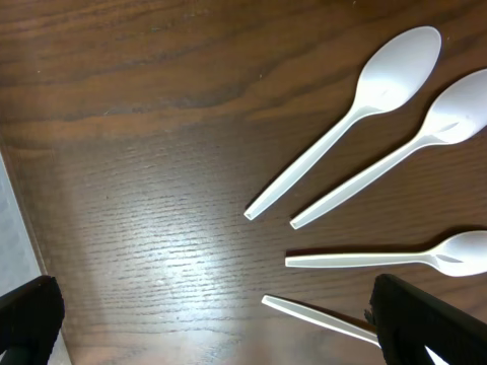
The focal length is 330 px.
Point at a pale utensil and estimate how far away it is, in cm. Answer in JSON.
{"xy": [475, 251], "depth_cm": 23.7}
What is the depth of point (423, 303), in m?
0.073
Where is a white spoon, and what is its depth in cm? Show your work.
Pixel: (399, 67)
Edge pixels: (249, 218), (437, 31)
Span in pixels = sqrt((437 - 249)**2 + (218 - 31)**2) = 265 px
Real span ~ 16.7 cm
Depth = focal length * real span / span in pixels = 330 * 16.7 / 265 = 20.8 cm
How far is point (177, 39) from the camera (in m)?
0.210
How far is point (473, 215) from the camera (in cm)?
23.2
